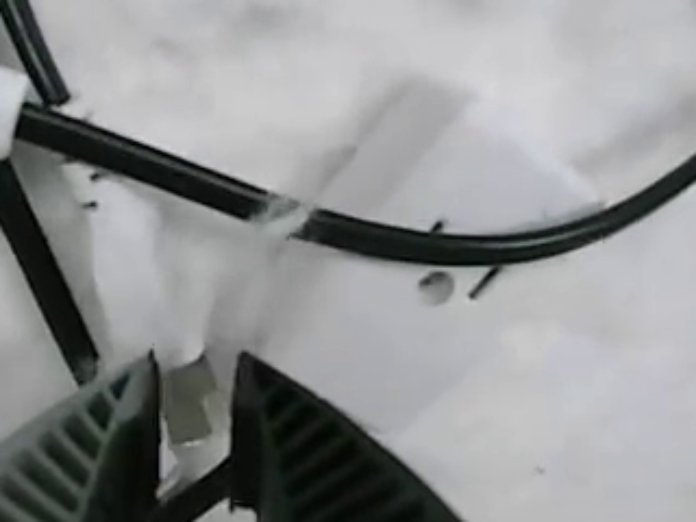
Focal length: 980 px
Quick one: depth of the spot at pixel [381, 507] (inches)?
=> It's about 4.1 in away.
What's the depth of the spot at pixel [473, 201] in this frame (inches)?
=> About 6.1 in.
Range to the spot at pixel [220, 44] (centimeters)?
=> The camera is 15.4 cm from the spot at pixel [220, 44].
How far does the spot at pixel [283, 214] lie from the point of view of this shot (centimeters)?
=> Maybe 15.7 cm.
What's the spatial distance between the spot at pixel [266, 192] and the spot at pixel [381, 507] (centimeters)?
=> My estimate is 6.3 cm.
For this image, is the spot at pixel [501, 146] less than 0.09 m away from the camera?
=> no
